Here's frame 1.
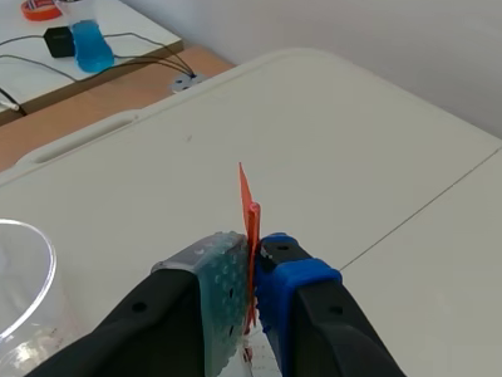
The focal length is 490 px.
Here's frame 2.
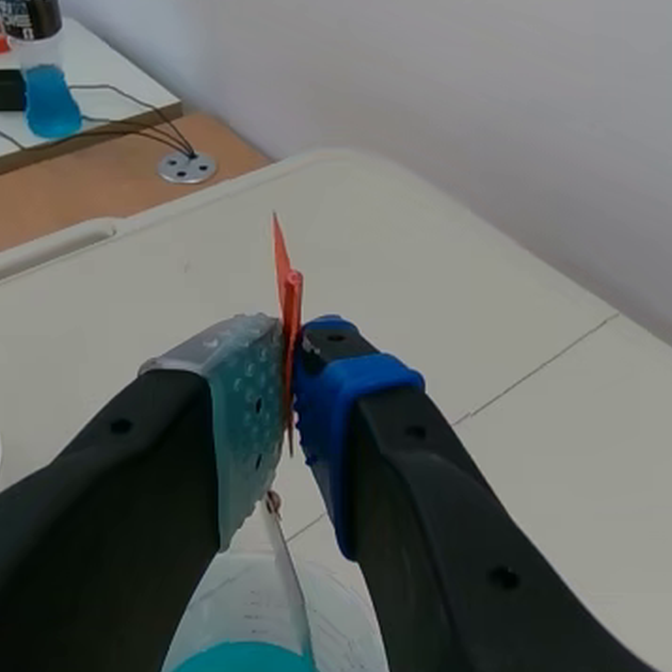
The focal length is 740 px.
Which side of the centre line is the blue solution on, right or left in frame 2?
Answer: Left
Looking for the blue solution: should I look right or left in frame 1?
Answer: Left
